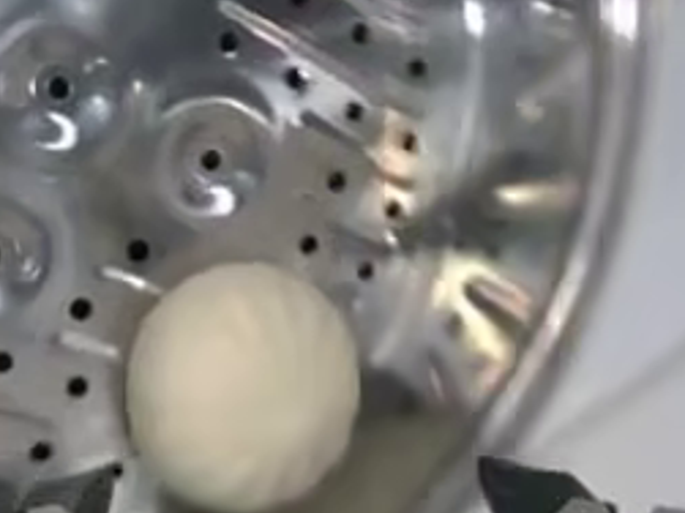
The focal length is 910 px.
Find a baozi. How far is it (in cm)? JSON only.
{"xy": [241, 386], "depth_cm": 26.0}
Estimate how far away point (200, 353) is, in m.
0.261
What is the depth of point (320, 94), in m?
0.288
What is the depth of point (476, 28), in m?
0.294
